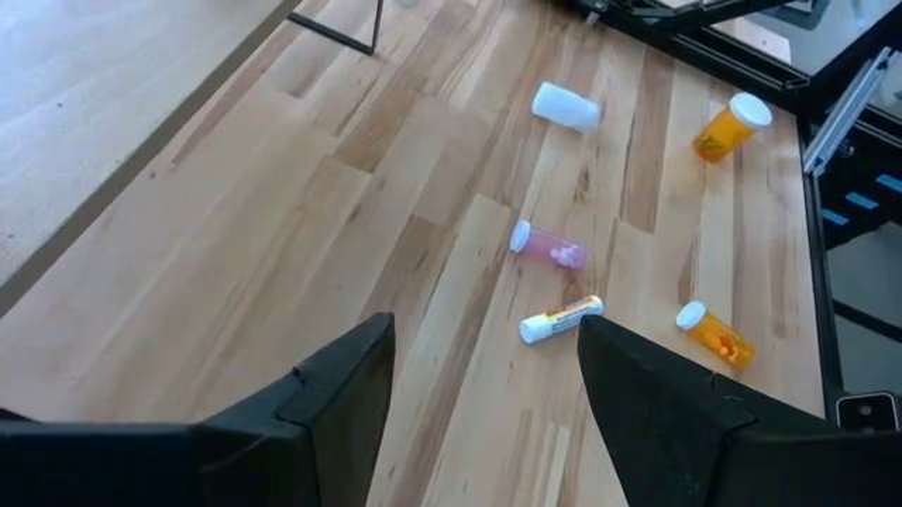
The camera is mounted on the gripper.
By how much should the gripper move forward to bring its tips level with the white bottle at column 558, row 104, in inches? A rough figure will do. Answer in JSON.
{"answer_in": 16}
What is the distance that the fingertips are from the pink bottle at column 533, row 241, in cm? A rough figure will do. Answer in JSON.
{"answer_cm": 30}
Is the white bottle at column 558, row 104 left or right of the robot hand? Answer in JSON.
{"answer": "right"}
